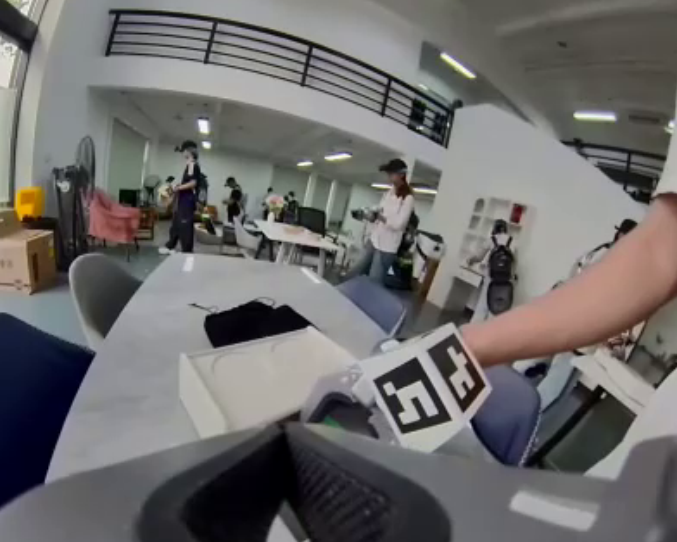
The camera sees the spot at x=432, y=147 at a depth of 4.84 m.
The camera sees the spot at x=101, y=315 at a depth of 0.49 m.
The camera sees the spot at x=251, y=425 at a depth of 0.22 m.
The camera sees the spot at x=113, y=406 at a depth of 0.23 m.
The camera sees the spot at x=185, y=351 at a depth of 0.39 m.
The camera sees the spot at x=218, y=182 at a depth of 5.26 m.
